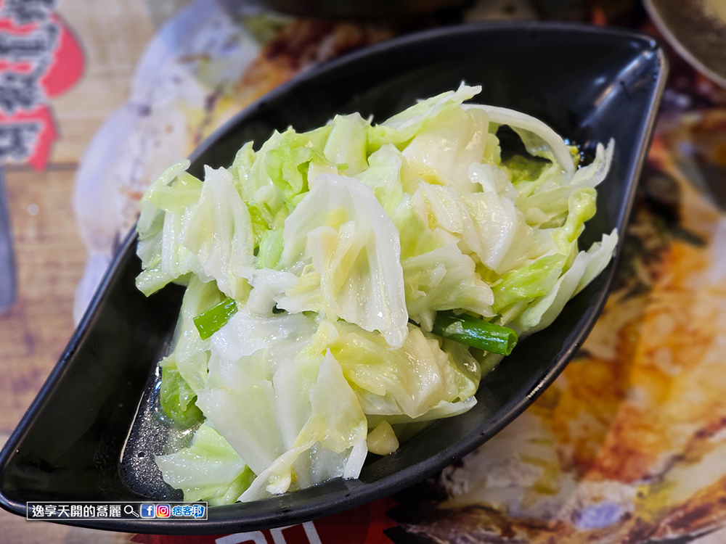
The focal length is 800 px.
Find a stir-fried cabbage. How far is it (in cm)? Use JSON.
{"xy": [355, 283], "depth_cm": 22.5}
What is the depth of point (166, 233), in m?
0.242
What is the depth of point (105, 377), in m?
0.243
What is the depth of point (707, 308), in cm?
30.3
